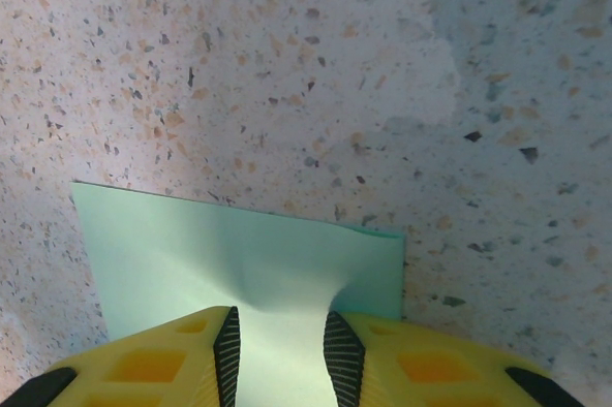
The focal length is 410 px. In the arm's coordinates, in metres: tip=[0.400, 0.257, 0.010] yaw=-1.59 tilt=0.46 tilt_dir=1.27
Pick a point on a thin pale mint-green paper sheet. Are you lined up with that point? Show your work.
Thin pale mint-green paper sheet: pixel (170, 258)
Where the gripper would land: (294, 317)
Error right in the image ~ -0.037 m
Error up in the image ~ 0.006 m
Image right, in the arm's axes = (cos(yaw), sin(yaw)) = (cos(-1.59), sin(-1.59)) = (-0.019, -1.000)
Image up, in the arm's axes = (-sin(yaw), cos(yaw)) = (1.000, -0.019)
Move = error right * image right + error up * image up = -0.037 * (-0.019, -1.000) + 0.006 * (1.000, -0.019) = (0.007, 0.037) m
Target = tip + move = (0.400, 0.257) + (0.007, 0.037) = (0.407, 0.294) m
Length of the move = sqrt(0.007**2 + 0.037**2) = 0.038 m
Lined up (within 0.02 m)? 0.038 >= 0.02, so no
